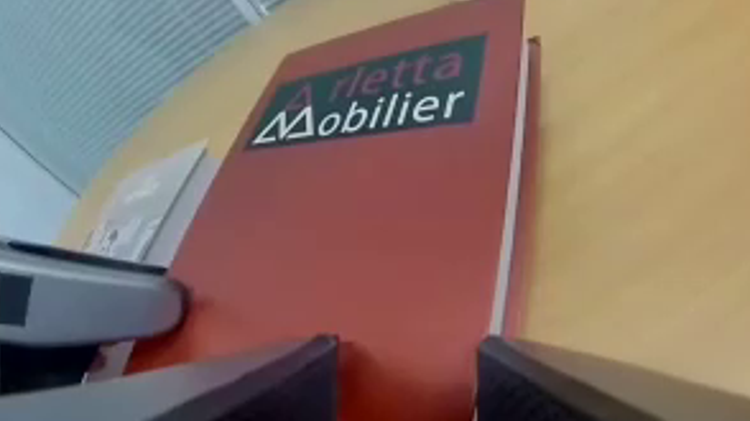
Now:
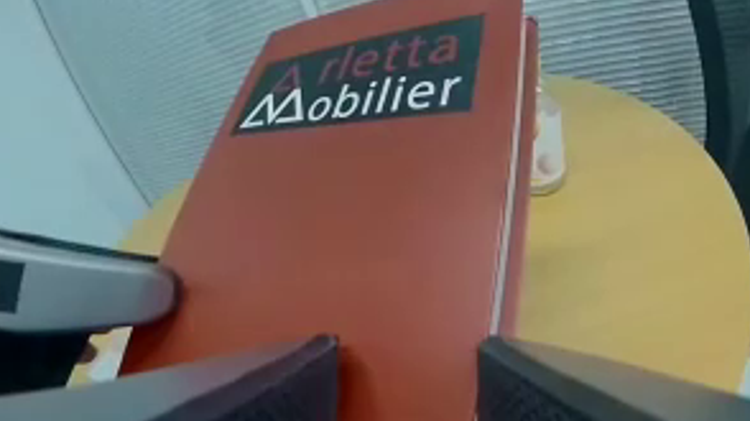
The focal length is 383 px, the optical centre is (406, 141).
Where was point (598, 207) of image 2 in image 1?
[577, 0]
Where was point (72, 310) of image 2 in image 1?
moved
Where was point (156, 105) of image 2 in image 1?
[73, 106]
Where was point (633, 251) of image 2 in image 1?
[645, 27]
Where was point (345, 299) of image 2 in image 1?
moved
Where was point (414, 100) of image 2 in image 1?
moved
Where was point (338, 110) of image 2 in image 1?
moved
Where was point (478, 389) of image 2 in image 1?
on the gripper
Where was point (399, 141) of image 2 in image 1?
moved
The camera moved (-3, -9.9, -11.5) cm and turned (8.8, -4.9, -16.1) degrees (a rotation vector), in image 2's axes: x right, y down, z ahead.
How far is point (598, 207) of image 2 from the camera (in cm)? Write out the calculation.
Match in image 1: (577, 0)
Lens distortion: too large to triangulate
Depth by eye ≈ 40.2 cm
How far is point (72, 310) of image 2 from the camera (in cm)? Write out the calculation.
Match in image 1: it moved, so can't triangulate
Depth by eye ≈ 11.2 cm
